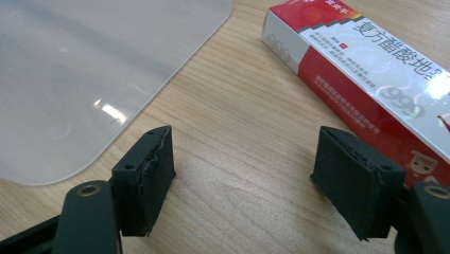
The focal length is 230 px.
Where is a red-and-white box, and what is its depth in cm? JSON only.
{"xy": [376, 80], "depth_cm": 10.3}
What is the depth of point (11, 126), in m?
0.12
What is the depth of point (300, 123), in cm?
12.0
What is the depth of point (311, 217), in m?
0.10
